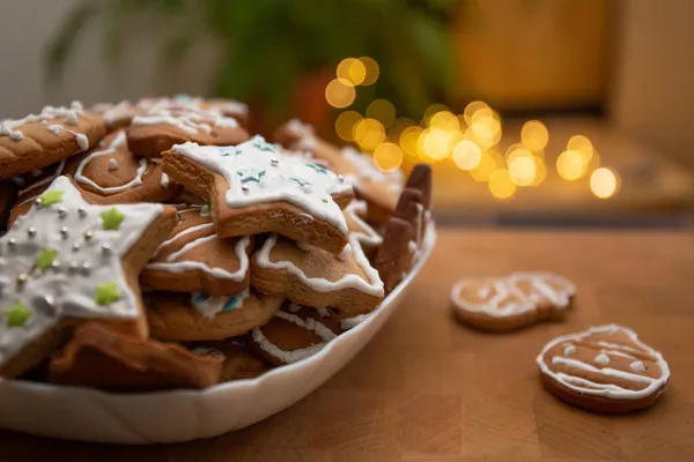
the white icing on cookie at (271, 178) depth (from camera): 443 millimetres
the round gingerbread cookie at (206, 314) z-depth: 415 millimetres
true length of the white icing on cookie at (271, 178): 73 millimetres
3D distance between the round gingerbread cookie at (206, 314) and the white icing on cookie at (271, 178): 65 millimetres
